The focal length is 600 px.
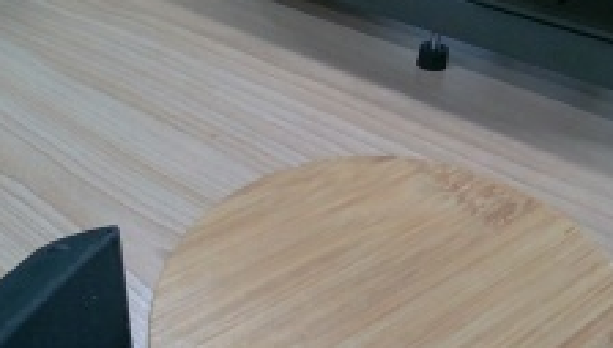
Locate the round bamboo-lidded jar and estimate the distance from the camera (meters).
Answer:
(400, 338), 0.077 meters

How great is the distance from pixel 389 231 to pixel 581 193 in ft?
0.58

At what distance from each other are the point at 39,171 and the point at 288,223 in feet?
0.60

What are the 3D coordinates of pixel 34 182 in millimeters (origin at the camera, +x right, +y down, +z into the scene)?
(-107, 4, 239)

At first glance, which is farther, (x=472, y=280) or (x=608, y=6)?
(x=608, y=6)

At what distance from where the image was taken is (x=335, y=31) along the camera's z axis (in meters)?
0.35

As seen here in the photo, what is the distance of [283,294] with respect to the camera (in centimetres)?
8.3

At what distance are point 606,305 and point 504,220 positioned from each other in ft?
0.07

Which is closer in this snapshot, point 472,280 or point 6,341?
point 6,341

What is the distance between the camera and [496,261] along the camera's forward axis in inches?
3.49

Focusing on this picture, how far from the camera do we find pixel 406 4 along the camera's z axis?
31.2 centimetres

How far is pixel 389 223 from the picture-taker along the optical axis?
0.311 feet

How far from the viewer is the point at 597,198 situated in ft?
0.77

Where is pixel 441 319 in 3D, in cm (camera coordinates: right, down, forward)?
(1.9, 2.0, 8.0)

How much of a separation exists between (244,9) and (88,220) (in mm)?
199

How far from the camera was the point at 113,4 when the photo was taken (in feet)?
1.24

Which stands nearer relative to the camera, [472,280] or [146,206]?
[472,280]

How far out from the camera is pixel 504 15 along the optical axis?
11.09 inches
